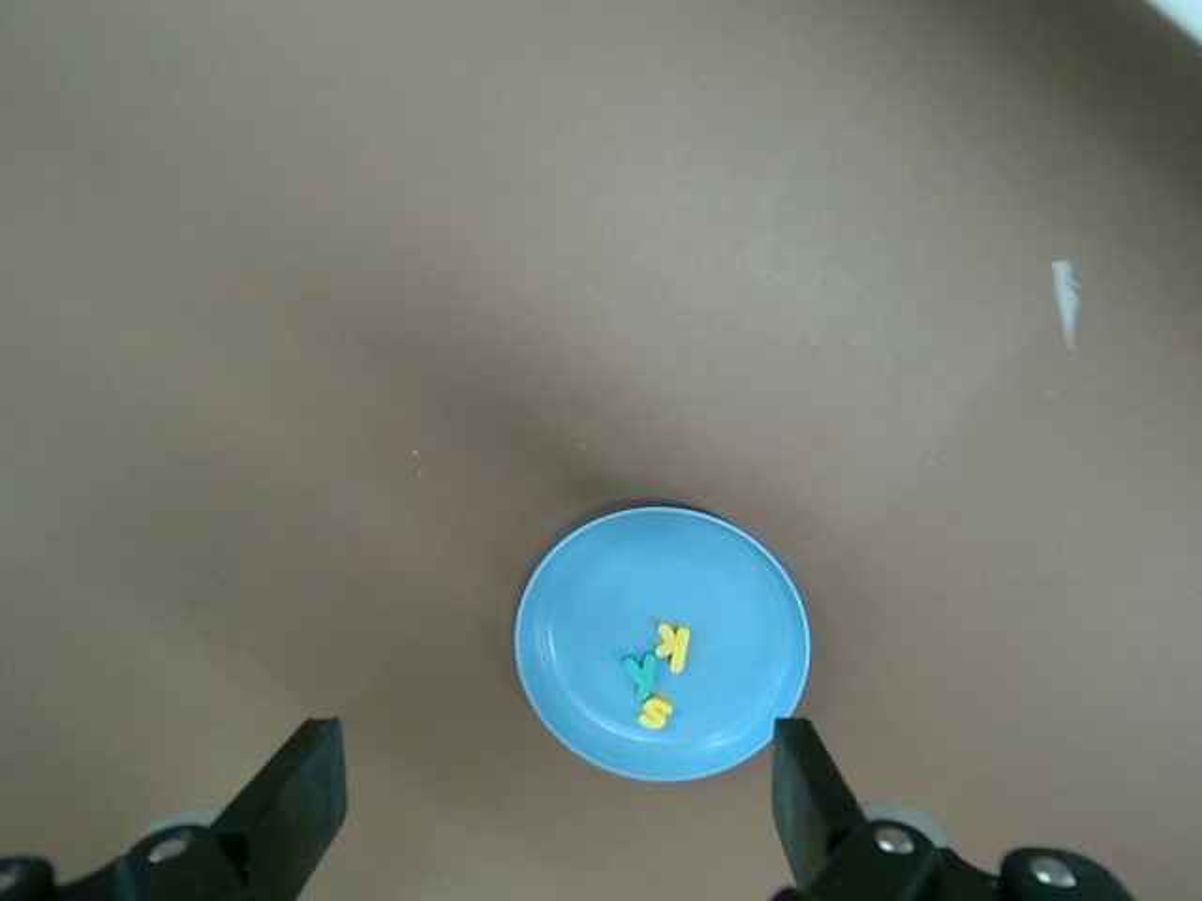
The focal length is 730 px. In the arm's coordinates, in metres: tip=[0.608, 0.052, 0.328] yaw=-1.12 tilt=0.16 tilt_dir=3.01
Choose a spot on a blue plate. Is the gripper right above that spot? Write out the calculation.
Blue plate: at (645, 567)
Where the gripper would land: (636, 440)
Gap right in the image ~ 0.006 m
Gap up in the image ~ -0.086 m
Image right, in the arm's axes = (cos(yaw), sin(yaw)) = (cos(-1.12), sin(-1.12)) = (0.436, -0.900)
Image up, in the arm's axes = (-sin(yaw), cos(yaw)) = (0.900, 0.436)
Move = gap right * image right + gap up * image up = 0.006 * (0.436, -0.900) + (-0.086) * (0.900, 0.436) = (-0.075, -0.043) m
New position = tip + move = (0.608, 0.052) + (-0.075, -0.043) = (0.533, 0.009) m
Length of the move = sqrt((-0.075)**2 + (-0.043)**2) = 0.086 m
Lined up (within 0.02 m)? 0.086 >= 0.02, so no
